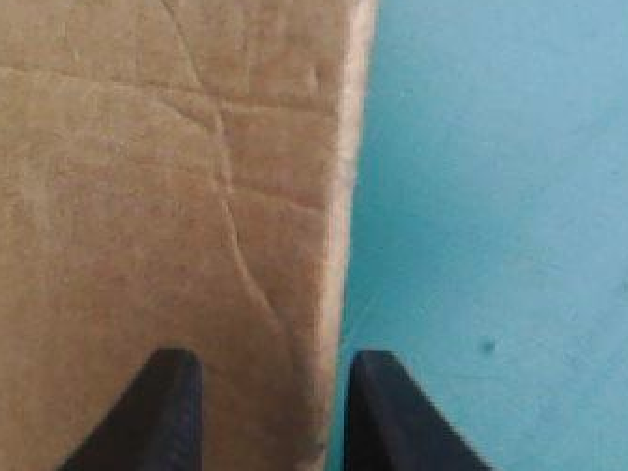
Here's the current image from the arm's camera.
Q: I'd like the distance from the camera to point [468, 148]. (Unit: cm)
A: 23.1 centimetres
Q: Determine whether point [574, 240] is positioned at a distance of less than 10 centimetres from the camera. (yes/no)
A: no
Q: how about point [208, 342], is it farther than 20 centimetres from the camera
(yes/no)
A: no
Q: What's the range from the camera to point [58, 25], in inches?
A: 6.2 inches
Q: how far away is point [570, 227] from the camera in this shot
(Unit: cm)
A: 23.3 centimetres
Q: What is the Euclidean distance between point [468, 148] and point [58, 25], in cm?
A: 11.2 centimetres
